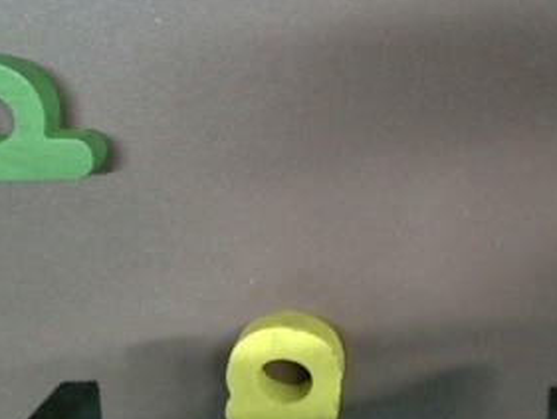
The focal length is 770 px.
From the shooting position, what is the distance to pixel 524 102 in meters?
0.149

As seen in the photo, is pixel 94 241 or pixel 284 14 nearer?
pixel 284 14

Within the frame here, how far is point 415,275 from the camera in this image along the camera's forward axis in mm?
164

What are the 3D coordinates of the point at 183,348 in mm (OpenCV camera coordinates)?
(-20, 30, 176)

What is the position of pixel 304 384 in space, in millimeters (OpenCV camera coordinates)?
(6, 38, 173)

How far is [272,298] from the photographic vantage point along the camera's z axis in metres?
0.170

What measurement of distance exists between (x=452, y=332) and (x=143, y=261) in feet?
0.224

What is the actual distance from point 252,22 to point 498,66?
5.0 cm

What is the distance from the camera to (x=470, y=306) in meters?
0.164

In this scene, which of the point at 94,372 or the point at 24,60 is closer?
the point at 24,60

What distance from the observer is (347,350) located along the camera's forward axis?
6.74 inches

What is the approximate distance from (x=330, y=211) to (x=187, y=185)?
0.030 meters

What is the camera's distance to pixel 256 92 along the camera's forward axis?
0.513 ft

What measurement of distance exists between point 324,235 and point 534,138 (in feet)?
0.158

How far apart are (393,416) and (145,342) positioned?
0.187ft

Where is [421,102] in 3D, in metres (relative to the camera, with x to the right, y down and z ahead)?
(0.029, -0.022, 0.152)

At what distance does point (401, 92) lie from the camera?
0.152 metres

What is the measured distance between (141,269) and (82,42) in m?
0.049

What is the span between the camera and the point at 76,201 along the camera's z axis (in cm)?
16.9

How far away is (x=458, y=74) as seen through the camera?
0.149 meters
